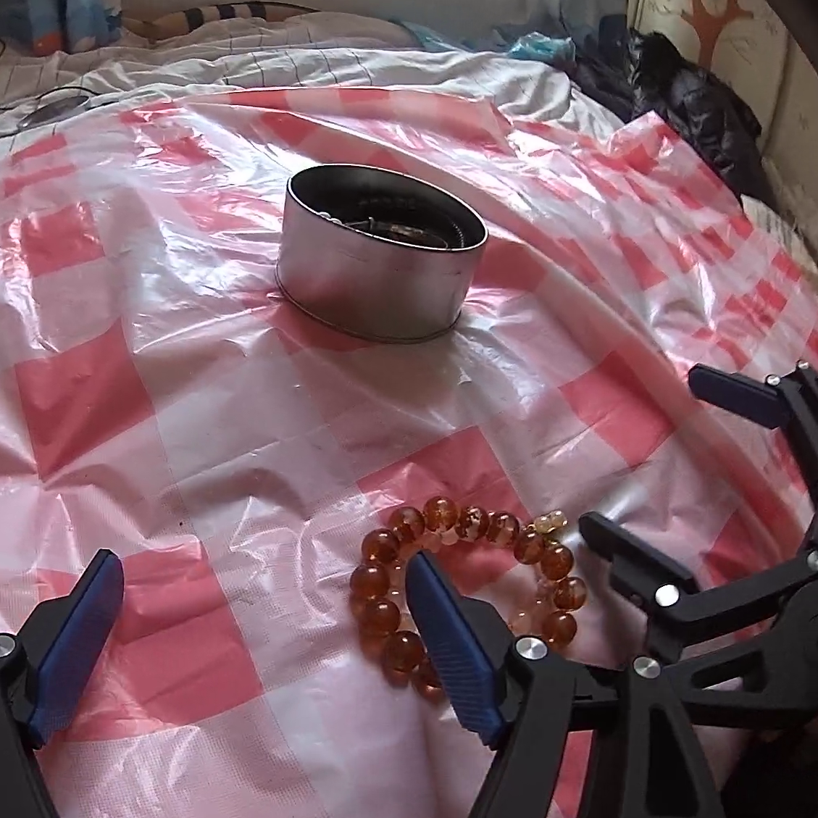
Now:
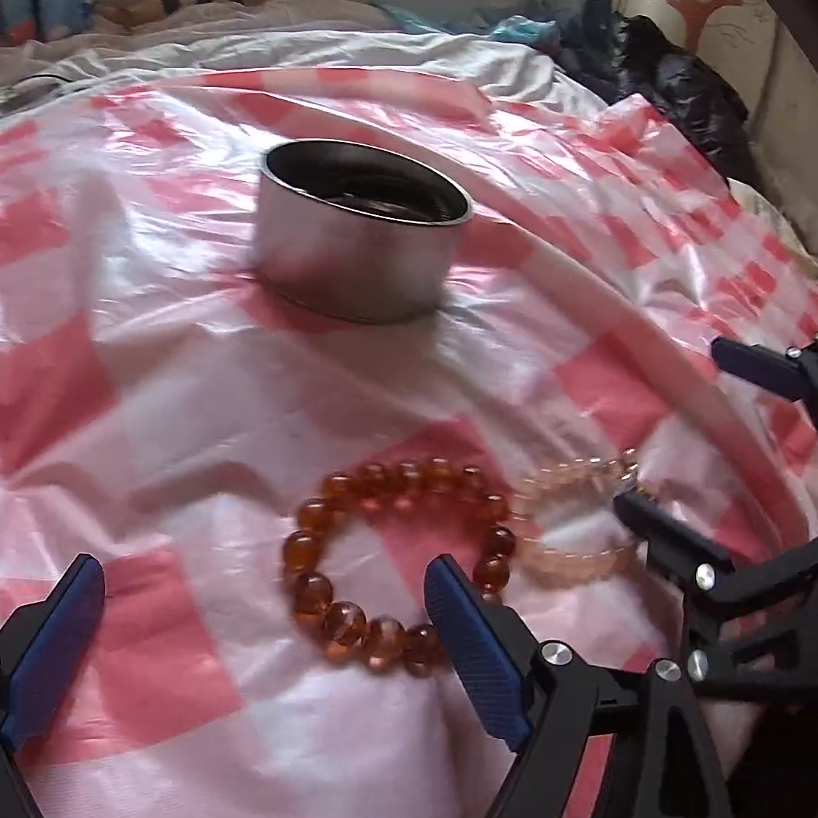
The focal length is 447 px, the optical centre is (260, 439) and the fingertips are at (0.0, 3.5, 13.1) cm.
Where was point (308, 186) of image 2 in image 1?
[332, 210]
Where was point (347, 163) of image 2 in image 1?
[369, 187]
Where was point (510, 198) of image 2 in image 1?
[524, 220]
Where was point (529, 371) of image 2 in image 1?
[538, 389]
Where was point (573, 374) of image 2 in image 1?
[579, 393]
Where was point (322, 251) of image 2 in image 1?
[346, 275]
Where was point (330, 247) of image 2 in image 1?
[353, 271]
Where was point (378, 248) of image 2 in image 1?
[398, 272]
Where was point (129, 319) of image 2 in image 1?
[164, 333]
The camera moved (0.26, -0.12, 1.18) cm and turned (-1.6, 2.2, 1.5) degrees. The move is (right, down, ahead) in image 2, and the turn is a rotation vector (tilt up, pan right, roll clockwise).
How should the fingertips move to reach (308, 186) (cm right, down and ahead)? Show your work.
In image 1: (332, 210)
Lens distortion: too large to triangulate
Estimated depth ≈ 19.6 cm
Right of the camera ≈ 2.4 cm
Down from the camera ≈ -12.6 cm
From the fingertips = (right, down, depth) − fingertips = (2.4, -12.6, 19.6) − (0.0, 3.5, 13.1) = (2.4, -16.1, 6.5) cm
Would closing now pinch that exact spot? no
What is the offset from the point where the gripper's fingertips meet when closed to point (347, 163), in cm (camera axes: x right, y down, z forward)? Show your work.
In image 1: (369, 187)
Lens distortion: too large to triangulate
Estimated depth ≈ 19.8 cm
Right of the camera ≈ 4.5 cm
Down from the camera ≈ -14.4 cm
From the fingertips = (right, down, depth) − fingertips = (4.5, -14.4, 19.8) − (0.0, 3.5, 13.1) = (4.5, -17.9, 6.7) cm
Would closing now pinch that exact spot? no
